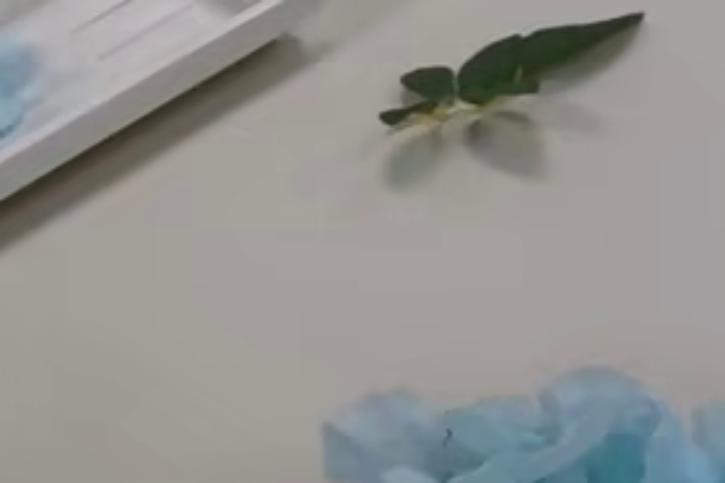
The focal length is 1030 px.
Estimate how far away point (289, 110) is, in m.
0.57
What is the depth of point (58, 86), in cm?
67.8
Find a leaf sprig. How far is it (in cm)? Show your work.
Pixel: (513, 66)
Edge pixels: (379, 115), (641, 22)
Apparent size = √((641 - 379)² + (115 - 22)²) = 278 px
Physical size ≈ 14.4 cm
Depth = focal length · physical size / apparent size = 1030 · 14.4 / 278 = 53.4 cm
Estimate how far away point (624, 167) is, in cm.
44.4
